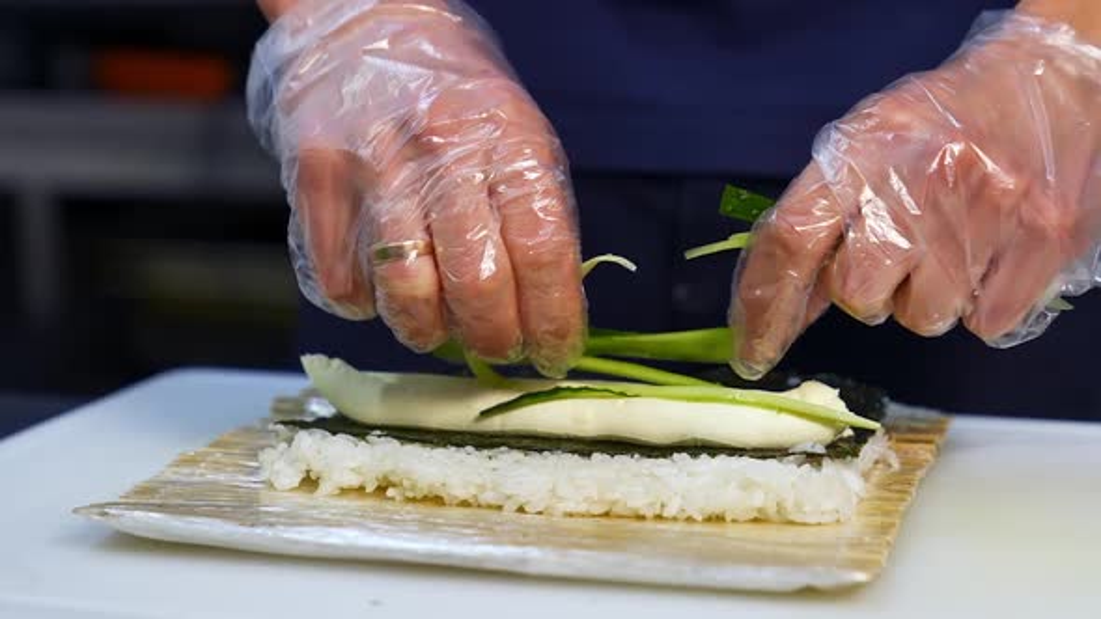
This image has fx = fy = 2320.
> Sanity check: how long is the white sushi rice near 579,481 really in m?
~0.196 m
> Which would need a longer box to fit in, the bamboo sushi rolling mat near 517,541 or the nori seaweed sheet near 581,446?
The bamboo sushi rolling mat
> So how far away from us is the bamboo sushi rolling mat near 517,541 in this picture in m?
~0.683 m
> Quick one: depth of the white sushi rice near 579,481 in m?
~0.717 m
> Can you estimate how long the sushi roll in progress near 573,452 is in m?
~0.201 m
